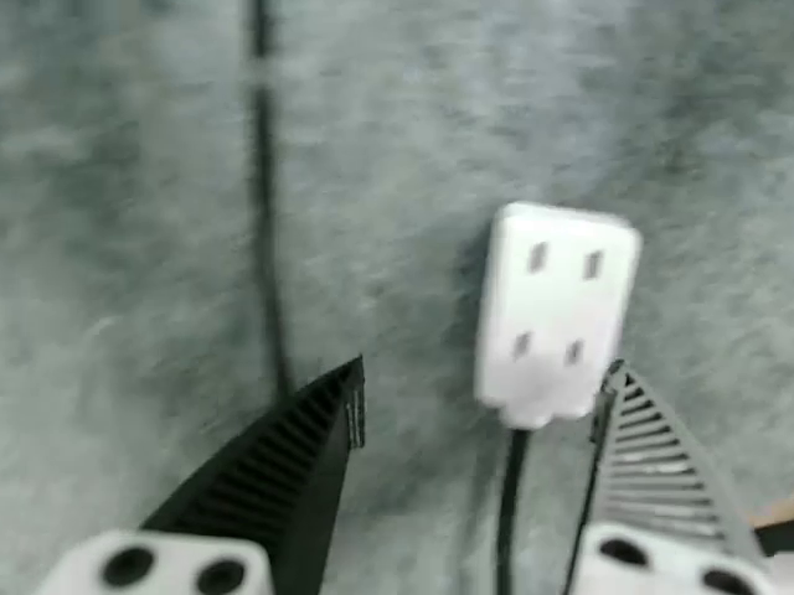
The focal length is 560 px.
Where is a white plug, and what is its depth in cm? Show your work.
Position in the image: (561, 263)
Endpoints: (482, 309), (621, 329)
Size in the image = √((621 − 482)² + (329 − 309)²) = 140 px
True size ≈ 3.1 cm
Depth = focal length × true size ÷ size in the image = 560 × 3.1 ÷ 140 = 12.4 cm
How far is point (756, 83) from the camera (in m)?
0.12
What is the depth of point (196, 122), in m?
0.14
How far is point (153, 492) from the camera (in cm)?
18.4
